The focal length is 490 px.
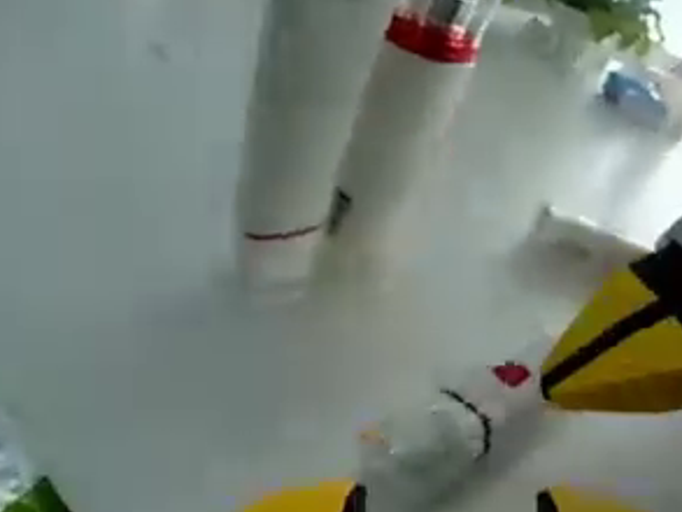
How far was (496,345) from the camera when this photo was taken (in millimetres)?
241

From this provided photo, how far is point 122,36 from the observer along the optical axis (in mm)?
439

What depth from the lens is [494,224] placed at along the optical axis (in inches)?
13.02

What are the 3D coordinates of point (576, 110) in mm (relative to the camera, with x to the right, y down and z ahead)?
(333, -216, 635)

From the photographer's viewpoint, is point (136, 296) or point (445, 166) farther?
point (445, 166)

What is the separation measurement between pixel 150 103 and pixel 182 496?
0.291 metres

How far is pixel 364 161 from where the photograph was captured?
0.220 m

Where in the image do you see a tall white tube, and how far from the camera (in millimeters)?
[320, 54], 163 millimeters

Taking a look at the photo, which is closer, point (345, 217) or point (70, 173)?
point (345, 217)

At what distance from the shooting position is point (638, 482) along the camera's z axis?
18.6cm

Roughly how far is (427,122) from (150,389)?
160 millimetres

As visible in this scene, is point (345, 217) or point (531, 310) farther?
point (531, 310)

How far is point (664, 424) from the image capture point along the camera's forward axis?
0.712 ft

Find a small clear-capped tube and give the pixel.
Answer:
(443, 431)

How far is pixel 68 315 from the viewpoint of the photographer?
0.642 feet

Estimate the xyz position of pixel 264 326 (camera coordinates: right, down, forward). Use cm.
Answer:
(-3.5, 3.1, 21.9)

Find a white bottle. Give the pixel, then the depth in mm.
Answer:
[408, 124], 204 mm

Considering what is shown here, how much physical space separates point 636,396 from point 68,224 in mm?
265

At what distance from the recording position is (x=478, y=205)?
13.56 inches

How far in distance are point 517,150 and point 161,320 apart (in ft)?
1.210
